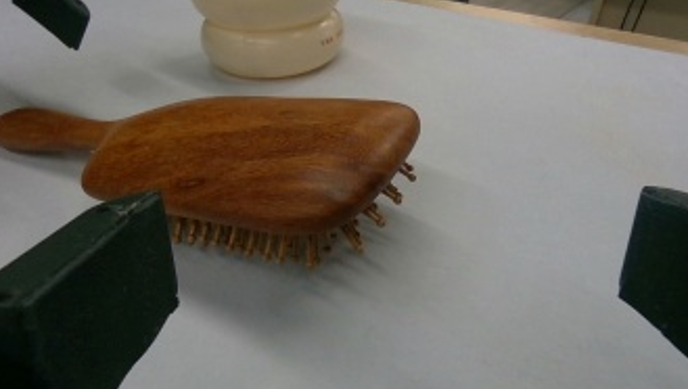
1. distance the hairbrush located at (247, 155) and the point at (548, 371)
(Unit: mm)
Around 123 millimetres.
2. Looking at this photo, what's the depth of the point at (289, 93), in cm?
Around 30.4 centimetres.
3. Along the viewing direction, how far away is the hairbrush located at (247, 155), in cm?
Around 16.3 centimetres.
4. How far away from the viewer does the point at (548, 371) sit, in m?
Around 0.136 metres.
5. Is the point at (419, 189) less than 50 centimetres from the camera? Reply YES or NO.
YES.
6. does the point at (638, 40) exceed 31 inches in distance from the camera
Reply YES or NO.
NO.
